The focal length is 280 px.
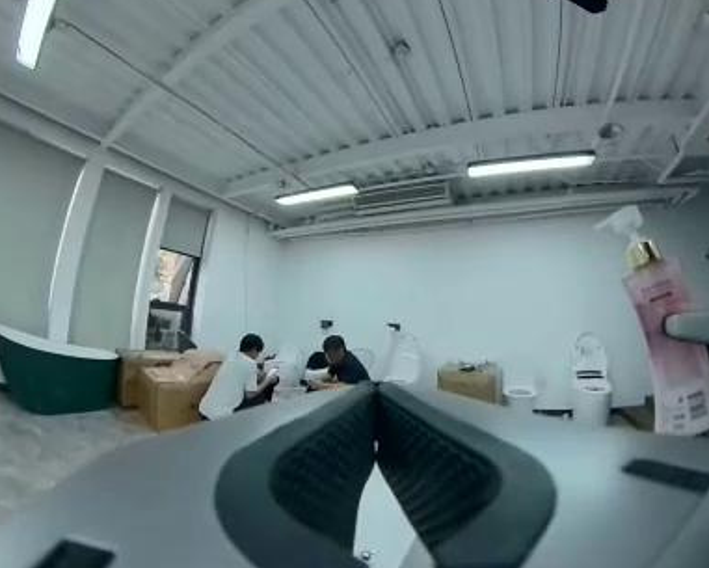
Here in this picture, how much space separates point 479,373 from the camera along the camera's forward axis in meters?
2.704

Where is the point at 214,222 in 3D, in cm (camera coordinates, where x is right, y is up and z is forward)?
(-208.2, 86.9, 389.5)

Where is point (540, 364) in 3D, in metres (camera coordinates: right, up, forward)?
(2.217, -1.027, 3.004)

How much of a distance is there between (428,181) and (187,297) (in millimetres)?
3695

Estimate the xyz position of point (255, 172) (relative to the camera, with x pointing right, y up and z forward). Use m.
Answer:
(-1.292, 1.415, 3.355)

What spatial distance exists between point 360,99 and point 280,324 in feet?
12.715

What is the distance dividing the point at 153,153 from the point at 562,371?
18.090 ft

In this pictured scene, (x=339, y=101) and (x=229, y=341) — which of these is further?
(x=229, y=341)

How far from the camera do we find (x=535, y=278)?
3147 mm

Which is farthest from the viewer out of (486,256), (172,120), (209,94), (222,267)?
(222,267)

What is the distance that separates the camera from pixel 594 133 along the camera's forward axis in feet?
6.239

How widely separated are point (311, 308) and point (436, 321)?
6.663 feet

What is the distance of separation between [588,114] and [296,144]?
2.773 m

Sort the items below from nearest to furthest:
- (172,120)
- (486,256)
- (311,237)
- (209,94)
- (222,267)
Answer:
(209,94), (172,120), (486,256), (222,267), (311,237)

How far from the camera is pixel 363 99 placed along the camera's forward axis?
1.993 m

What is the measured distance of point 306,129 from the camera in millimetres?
2450

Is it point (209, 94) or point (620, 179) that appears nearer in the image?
point (209, 94)

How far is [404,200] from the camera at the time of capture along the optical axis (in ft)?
10.845

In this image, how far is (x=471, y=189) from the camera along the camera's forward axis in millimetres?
3411

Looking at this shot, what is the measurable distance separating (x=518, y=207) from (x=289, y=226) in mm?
3602

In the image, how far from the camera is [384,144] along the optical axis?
2494mm

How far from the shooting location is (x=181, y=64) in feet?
4.621

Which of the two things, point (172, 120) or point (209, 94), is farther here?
point (172, 120)
